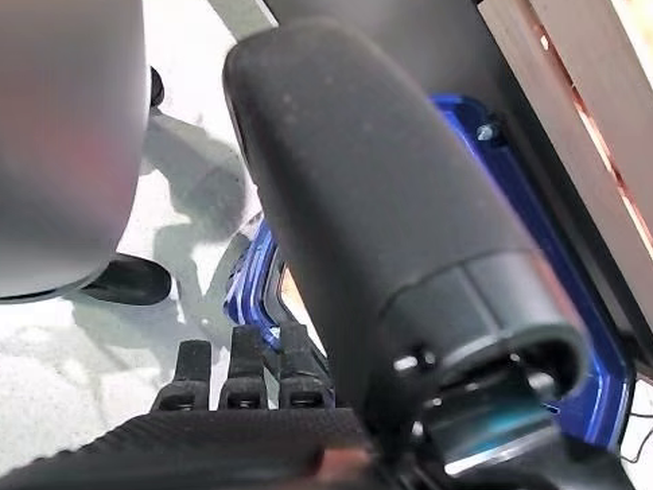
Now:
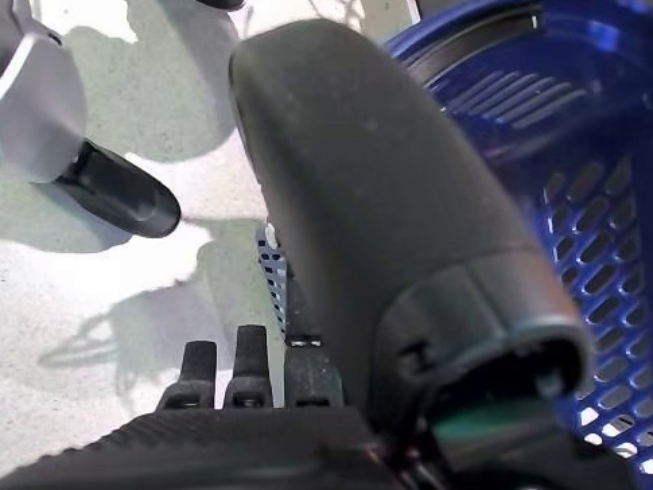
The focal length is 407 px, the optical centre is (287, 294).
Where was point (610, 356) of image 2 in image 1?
hidden
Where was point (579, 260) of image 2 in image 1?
hidden
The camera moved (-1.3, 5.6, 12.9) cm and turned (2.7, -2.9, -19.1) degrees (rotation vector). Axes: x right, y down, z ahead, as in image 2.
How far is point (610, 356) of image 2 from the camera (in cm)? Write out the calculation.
In image 1: hidden, so can't triangulate
Estimated depth ≈ 33.6 cm
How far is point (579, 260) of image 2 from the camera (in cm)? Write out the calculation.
In image 1: hidden, so can't triangulate
Estimated depth ≈ 33.3 cm
